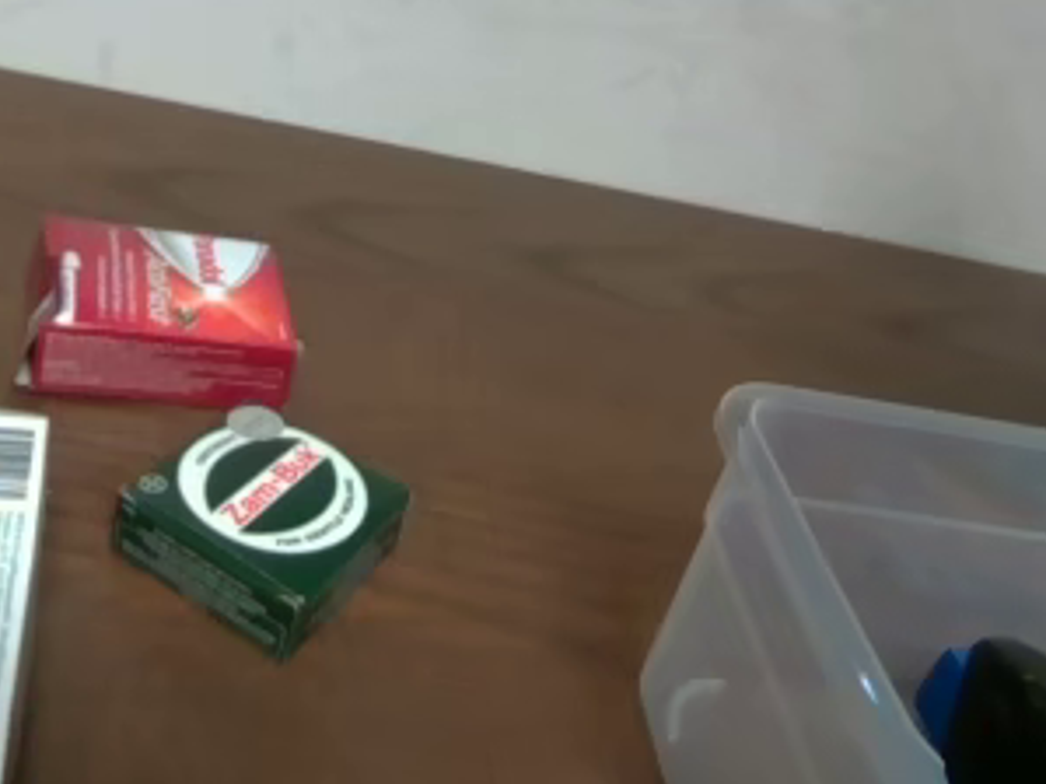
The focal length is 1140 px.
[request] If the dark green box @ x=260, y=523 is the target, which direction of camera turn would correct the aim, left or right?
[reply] left
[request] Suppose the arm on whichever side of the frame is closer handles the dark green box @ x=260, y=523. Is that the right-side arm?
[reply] no
